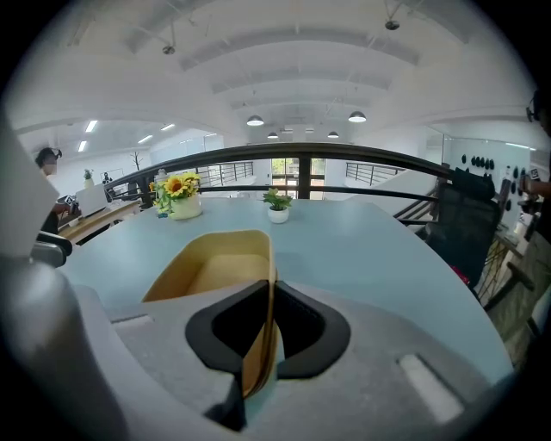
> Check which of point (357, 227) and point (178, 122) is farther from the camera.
point (178, 122)
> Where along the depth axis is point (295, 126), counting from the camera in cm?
503.4 cm
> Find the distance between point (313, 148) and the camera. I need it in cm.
58.1 cm
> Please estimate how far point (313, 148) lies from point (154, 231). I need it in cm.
74.8 cm
